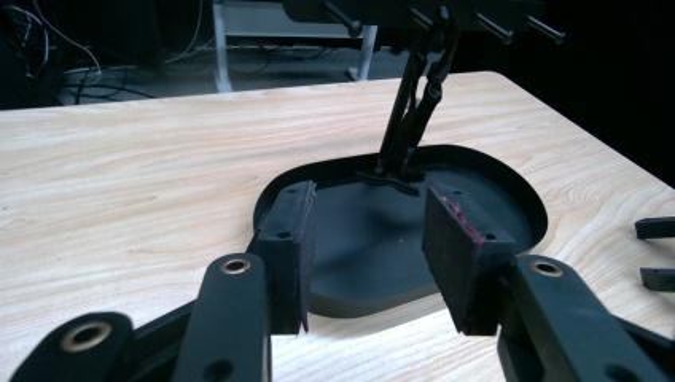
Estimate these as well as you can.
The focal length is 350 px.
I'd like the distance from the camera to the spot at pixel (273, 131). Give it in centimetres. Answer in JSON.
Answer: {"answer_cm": 42}
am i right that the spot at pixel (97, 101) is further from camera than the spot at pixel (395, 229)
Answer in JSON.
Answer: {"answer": true}
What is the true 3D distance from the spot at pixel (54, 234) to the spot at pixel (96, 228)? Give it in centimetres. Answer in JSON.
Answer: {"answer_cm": 3}
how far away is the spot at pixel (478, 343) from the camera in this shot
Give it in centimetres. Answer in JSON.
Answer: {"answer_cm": 27}
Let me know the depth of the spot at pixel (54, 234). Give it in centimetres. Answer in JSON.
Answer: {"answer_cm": 28}
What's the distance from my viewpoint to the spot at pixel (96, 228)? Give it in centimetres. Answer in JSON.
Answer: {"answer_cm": 29}
